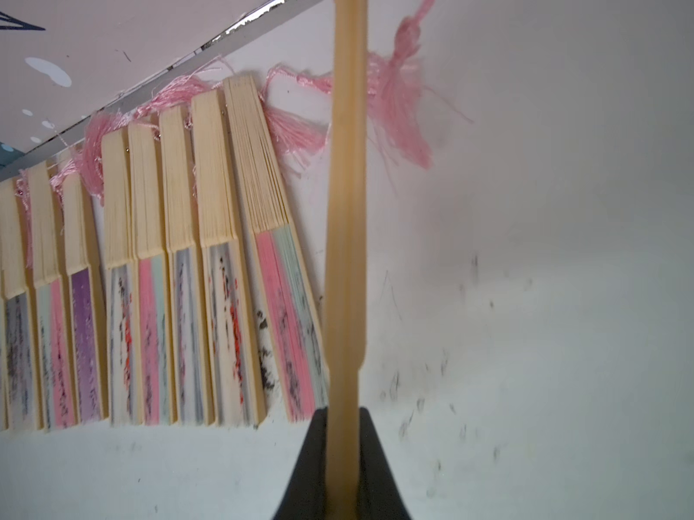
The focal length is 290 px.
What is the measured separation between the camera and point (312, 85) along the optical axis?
0.19 meters

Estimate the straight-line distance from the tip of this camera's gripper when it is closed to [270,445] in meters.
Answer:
0.11

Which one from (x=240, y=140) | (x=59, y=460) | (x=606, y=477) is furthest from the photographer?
(x=59, y=460)

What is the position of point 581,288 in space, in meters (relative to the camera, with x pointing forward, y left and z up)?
(0.144, -0.113, -0.013)

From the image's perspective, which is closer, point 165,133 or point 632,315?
point 632,315

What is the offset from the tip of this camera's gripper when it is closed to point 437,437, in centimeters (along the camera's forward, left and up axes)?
(5.9, -4.9, -3.6)

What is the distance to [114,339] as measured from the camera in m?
0.20

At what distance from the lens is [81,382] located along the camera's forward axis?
0.21 meters

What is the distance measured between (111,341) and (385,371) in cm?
19.5

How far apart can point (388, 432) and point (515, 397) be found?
0.07 metres

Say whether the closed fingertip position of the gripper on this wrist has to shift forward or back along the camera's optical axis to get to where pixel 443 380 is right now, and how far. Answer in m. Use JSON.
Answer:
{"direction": "forward", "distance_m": 0.060}

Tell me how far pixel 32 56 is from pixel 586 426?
0.43 metres

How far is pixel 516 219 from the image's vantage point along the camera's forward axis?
0.503 feet

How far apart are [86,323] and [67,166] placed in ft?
0.40

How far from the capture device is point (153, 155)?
0.698 feet

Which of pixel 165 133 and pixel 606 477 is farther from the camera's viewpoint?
pixel 165 133

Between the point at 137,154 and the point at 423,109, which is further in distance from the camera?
the point at 137,154

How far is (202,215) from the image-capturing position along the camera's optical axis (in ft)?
0.63

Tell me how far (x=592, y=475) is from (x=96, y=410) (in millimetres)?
296

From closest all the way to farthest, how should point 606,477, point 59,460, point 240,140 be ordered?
point 606,477, point 240,140, point 59,460

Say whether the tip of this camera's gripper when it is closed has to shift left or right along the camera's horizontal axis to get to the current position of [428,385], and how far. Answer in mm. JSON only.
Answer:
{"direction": "right", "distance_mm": 45}

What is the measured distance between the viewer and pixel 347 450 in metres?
0.07

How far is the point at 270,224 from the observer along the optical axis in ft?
0.59

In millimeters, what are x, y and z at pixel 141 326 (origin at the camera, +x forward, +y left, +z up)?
(200, 144, -43)

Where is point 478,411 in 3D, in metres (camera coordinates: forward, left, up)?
(0.150, -0.066, -0.071)

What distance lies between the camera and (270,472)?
0.18m

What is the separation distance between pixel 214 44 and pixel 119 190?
133mm
